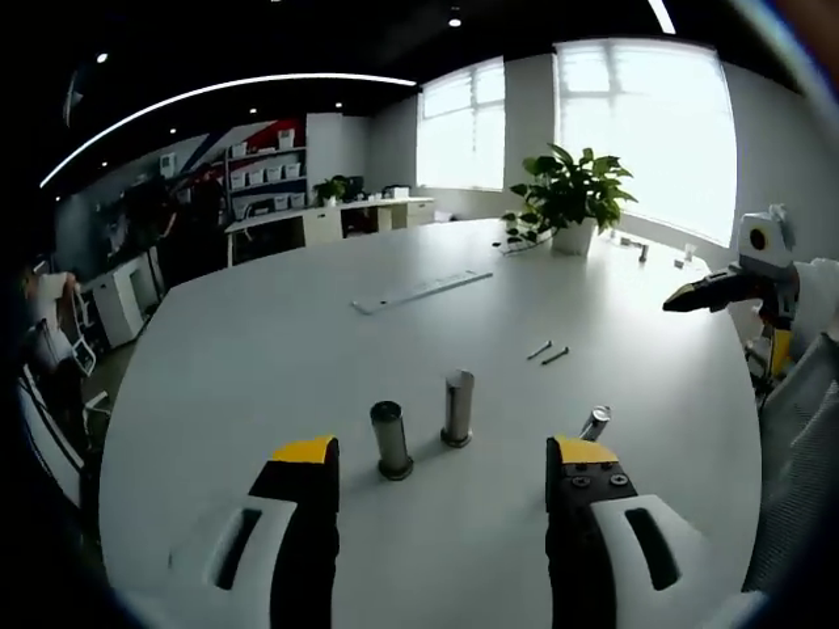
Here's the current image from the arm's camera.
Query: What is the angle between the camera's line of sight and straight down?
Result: 63 deg
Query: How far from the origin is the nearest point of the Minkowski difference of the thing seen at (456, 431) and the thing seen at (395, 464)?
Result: 3 cm
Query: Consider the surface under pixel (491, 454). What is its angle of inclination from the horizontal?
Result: 0 deg
